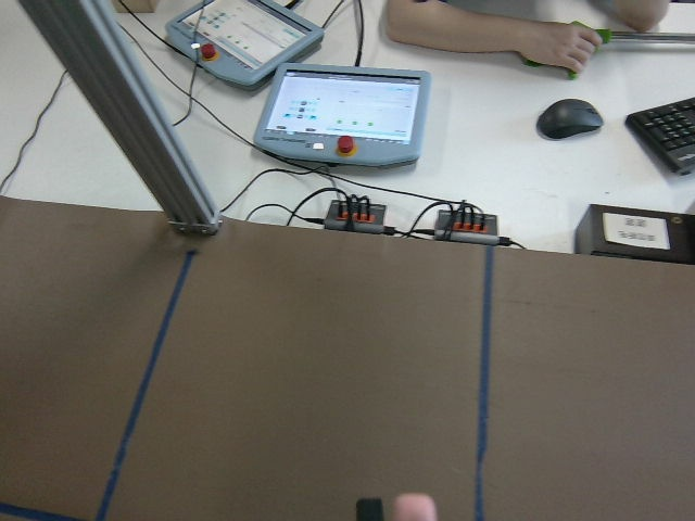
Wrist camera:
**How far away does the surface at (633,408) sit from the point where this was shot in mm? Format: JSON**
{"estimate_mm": 546}

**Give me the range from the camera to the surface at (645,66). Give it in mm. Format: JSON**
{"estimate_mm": 954}

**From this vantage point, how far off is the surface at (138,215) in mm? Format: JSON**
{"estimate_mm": 732}

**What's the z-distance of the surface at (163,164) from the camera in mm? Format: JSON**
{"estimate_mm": 583}

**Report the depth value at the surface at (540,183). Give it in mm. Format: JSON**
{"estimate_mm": 839}

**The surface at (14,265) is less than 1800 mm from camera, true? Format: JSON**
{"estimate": true}

